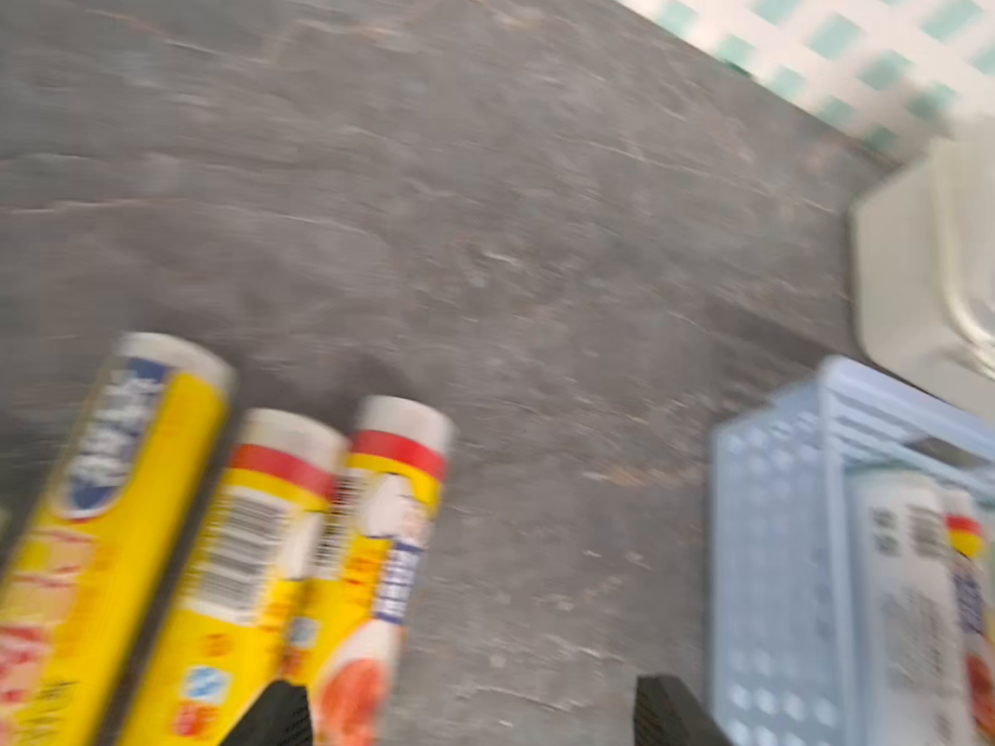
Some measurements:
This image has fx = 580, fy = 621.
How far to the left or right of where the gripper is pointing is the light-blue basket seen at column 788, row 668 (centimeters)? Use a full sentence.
The horizontal offset in the image from the tool tip to the light-blue basket seen at column 788, row 668 is 14.2 centimeters to the right.
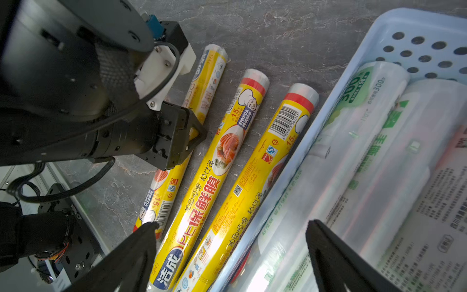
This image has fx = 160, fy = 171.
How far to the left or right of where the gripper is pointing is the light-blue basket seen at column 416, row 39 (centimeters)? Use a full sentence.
The horizontal offset in the image from the tool tip to the light-blue basket seen at column 416, row 39 is 16.7 centimeters to the right.
